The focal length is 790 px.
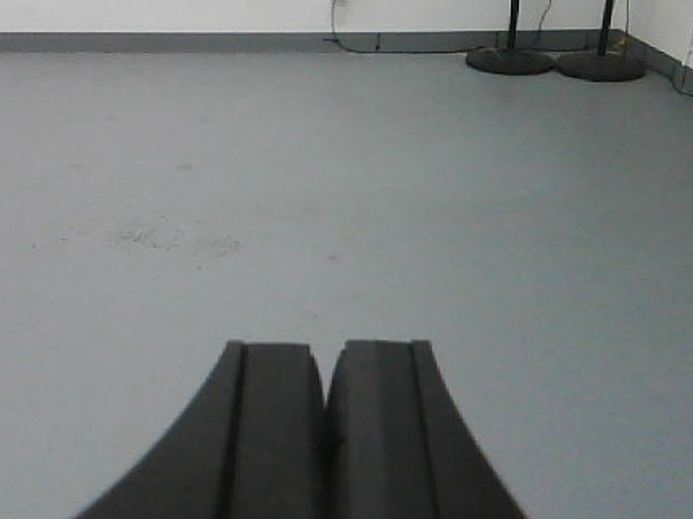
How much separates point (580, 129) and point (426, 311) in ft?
4.408

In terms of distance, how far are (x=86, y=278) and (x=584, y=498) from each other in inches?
45.96

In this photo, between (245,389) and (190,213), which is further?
(190,213)

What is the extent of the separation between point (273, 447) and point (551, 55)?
374.6 centimetres

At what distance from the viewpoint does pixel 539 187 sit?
236.2 centimetres

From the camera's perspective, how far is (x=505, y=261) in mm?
1970

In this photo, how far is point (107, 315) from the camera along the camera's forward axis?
172.7cm

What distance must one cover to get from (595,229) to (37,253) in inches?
56.19

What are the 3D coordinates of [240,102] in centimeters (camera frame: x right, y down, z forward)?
(-40.1, -59.9, 299.8)

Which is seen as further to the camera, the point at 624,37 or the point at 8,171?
the point at 624,37

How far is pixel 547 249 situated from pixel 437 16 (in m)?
1.950

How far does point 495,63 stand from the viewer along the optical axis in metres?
3.439

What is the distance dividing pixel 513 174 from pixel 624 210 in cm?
35.5

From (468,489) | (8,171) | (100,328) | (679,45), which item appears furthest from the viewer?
(679,45)

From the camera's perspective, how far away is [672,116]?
2.929 m

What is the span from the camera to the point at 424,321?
5.682 ft

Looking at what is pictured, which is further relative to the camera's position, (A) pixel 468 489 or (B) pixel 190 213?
(B) pixel 190 213

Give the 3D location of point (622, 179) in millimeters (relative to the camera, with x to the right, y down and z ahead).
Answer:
(835, -243, 2421)

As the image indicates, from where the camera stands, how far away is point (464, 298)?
1.815 meters

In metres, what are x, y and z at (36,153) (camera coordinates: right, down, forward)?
(-0.988, -0.337, 2.519)

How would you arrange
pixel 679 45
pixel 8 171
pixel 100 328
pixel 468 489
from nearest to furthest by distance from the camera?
pixel 468 489, pixel 100 328, pixel 8 171, pixel 679 45

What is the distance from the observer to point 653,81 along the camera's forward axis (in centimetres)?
332.0

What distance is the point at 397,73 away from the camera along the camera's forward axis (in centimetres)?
336.7
